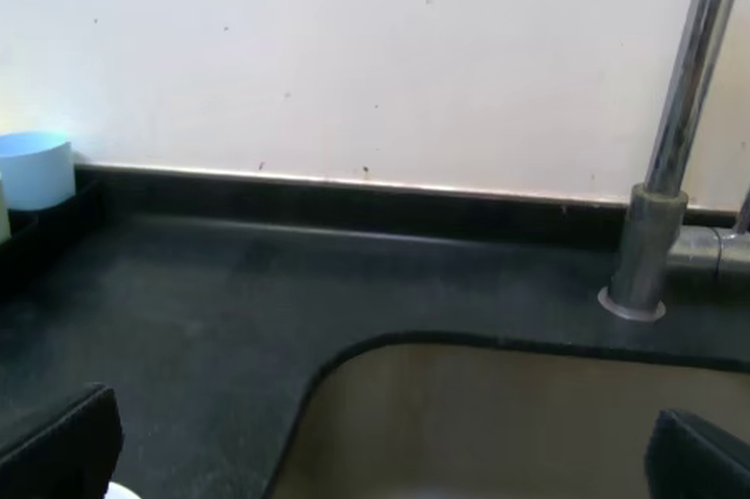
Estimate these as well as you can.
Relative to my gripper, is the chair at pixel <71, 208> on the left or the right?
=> I'd need a view that shows the chair, and this one doesn't.
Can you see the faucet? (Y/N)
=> Y
